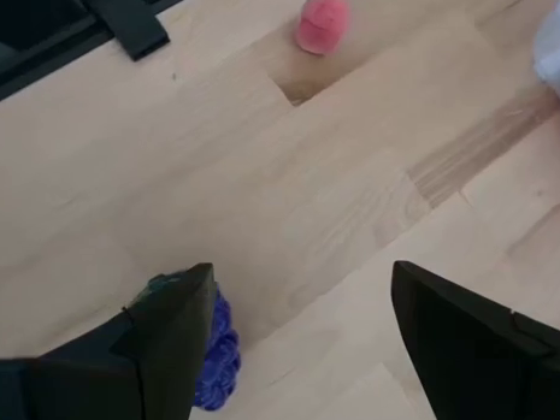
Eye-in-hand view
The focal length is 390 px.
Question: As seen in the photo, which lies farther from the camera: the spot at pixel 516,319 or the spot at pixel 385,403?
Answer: The more distant is the spot at pixel 385,403.

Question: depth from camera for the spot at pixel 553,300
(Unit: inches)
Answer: Depth: 9.1 in.

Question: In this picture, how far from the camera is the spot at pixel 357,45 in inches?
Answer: It's roughly 9.3 in from the lens.

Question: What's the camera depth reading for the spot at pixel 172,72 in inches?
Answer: 8.5 in or so.

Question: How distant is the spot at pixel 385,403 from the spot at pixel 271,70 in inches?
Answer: Just about 7.7 in.

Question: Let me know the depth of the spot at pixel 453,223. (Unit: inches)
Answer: Around 8.9 in.

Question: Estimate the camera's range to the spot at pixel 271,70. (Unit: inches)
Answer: Close to 8.8 in.

